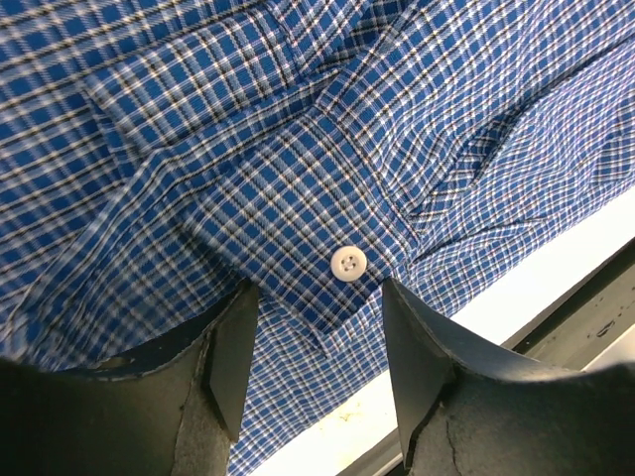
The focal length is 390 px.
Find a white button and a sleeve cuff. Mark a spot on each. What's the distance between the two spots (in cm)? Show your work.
White button: pixel (347, 263), depth ≈ 13.3 cm
Sleeve cuff: pixel (288, 219), depth ≈ 12.1 cm
Offset across the image ≈ 2.4 cm
Depth offset = 13.3 − 12.1 = 1.2 cm
Total distance = √(offset across the image² + depth offset²) = √(2.4² + 1.2²) = 2.7 cm
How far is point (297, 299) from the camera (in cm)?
13.3
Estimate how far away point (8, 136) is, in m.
0.095
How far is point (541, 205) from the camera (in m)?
0.203
